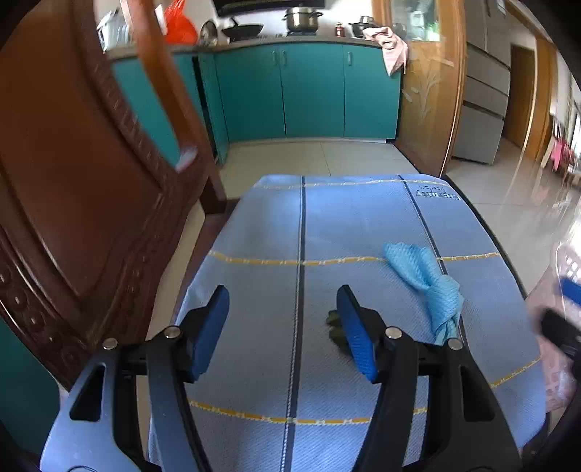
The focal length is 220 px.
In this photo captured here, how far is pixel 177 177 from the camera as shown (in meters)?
0.20

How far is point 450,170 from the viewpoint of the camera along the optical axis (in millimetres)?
1212

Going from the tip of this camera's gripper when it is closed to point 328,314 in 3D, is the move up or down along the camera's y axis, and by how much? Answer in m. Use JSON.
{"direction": "down", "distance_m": 0.037}

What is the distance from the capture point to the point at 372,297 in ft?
0.63

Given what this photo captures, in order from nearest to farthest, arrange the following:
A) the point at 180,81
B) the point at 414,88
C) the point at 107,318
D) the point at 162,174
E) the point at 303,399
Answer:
the point at 107,318, the point at 303,399, the point at 162,174, the point at 180,81, the point at 414,88

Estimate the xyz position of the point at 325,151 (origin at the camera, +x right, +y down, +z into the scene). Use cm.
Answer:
(29.6, -55.3, 140.7)

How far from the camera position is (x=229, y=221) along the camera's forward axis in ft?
0.93

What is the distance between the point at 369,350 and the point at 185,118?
283mm

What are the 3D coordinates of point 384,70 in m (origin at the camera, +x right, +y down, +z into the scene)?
(0.695, -1.099, 1.088)

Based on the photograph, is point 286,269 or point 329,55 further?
point 329,55

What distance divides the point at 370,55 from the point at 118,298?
166.4 cm

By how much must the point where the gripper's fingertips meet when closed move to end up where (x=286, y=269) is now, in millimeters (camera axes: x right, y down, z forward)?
(5, 2, 99)

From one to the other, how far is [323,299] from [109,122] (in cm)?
23.9

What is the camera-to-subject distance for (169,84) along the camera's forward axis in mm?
191

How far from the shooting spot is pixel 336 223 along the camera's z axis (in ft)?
0.89

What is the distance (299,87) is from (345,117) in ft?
1.27

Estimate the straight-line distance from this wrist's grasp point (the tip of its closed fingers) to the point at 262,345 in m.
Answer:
0.08

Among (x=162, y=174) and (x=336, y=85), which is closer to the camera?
(x=162, y=174)

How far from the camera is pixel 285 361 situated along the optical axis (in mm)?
161

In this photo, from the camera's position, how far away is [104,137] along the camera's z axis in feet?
0.37

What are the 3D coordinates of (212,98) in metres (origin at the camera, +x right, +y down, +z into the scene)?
(-0.411, -0.801, 1.107)

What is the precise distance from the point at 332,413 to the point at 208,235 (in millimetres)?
249

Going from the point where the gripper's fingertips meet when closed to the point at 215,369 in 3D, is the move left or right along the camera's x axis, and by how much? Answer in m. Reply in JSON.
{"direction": "left", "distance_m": 0.056}

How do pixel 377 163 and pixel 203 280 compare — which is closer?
pixel 203 280

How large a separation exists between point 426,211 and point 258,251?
0.776 ft

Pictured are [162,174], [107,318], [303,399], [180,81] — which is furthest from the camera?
[180,81]

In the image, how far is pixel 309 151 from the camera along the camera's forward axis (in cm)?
141.5
